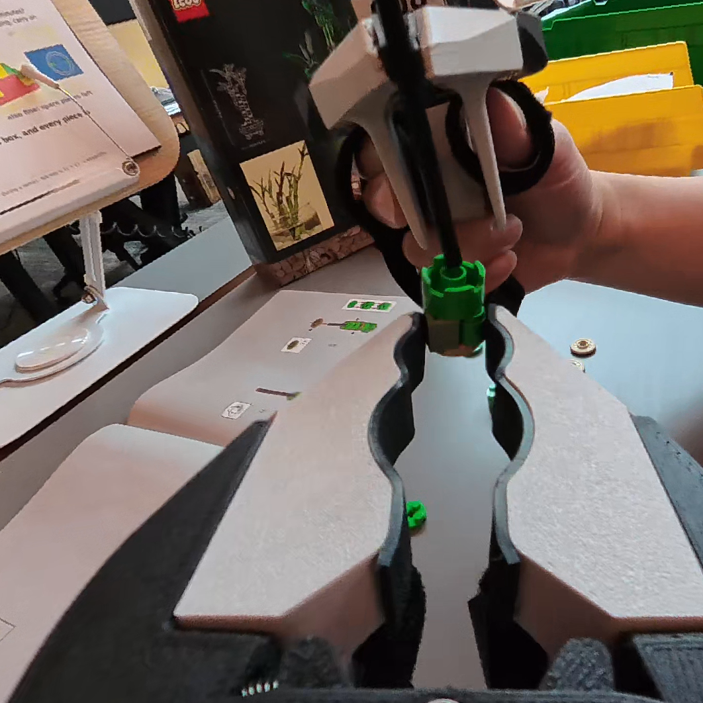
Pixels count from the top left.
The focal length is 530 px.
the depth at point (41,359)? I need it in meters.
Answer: It's about 0.539 meters away.
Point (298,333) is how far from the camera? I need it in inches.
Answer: Point (298,333) sits about 18.6 inches away.
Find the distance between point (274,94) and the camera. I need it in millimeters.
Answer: Approximately 490 millimeters.
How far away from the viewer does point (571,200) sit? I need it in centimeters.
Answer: Somewhere near 22.0 centimeters.
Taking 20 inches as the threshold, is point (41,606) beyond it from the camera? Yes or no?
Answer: No.
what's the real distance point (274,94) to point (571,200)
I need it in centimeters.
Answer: Approximately 34.9 centimeters.
